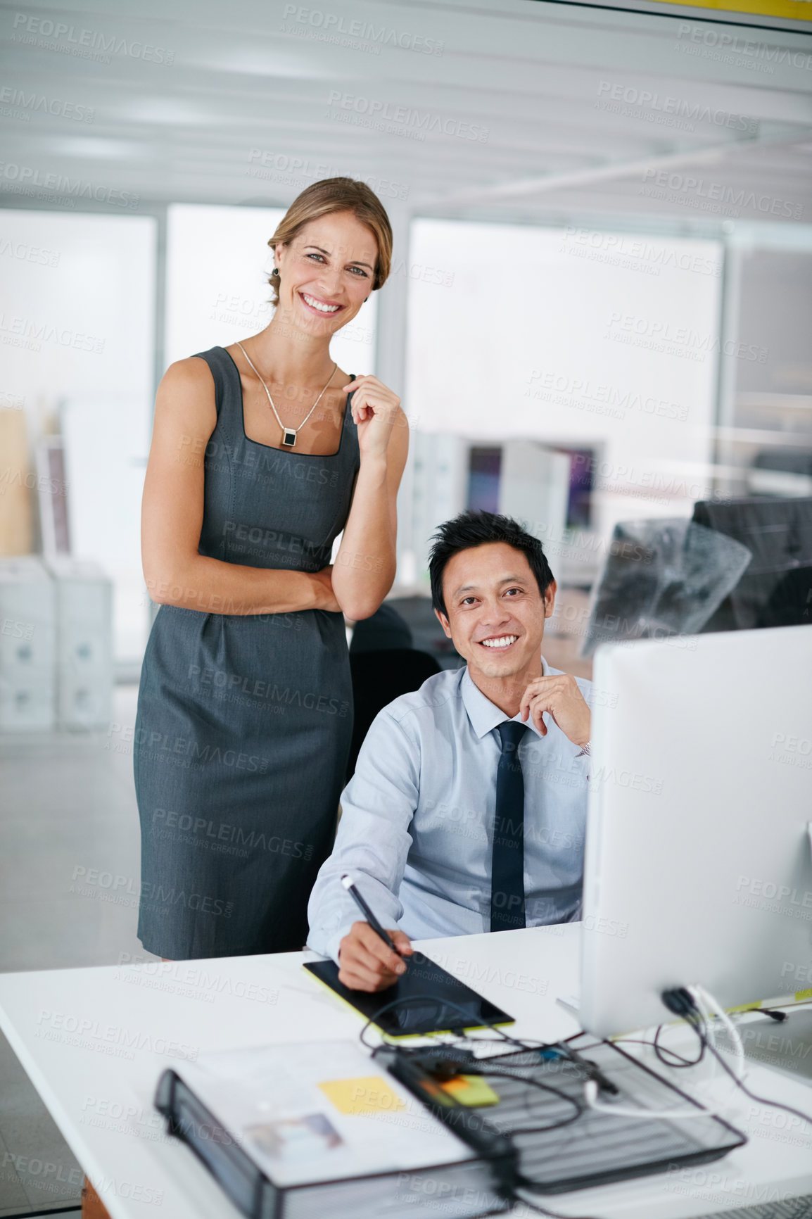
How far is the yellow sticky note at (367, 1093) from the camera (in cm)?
112.7
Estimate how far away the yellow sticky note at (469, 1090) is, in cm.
114.8
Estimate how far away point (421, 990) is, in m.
1.359
